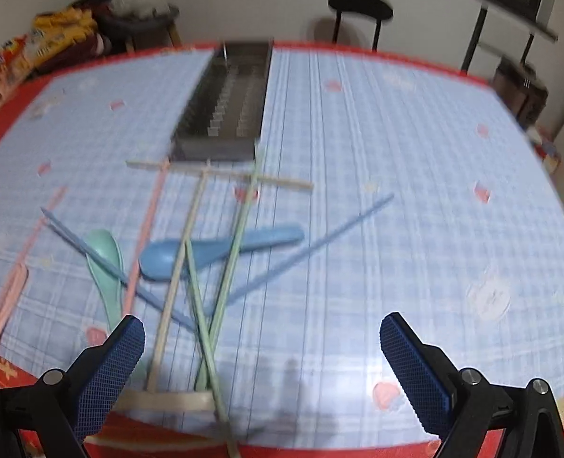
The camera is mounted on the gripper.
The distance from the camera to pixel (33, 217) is 27.7 cm.
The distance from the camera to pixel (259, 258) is 25.9 cm.
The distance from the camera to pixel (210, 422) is 18.3 cm.
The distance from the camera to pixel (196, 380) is 20.0 cm.
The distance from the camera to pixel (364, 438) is 17.8 cm.
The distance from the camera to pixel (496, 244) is 27.2 cm.
